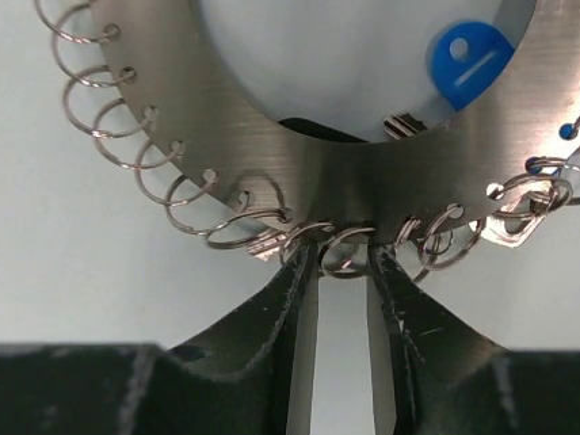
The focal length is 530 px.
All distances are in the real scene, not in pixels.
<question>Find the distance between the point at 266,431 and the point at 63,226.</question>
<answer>Just about 4.8 in.</answer>
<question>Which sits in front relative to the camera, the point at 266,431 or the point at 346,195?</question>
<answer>Should be the point at 266,431.</answer>
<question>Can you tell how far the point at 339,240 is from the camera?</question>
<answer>Roughly 5.6 in from the viewpoint.</answer>
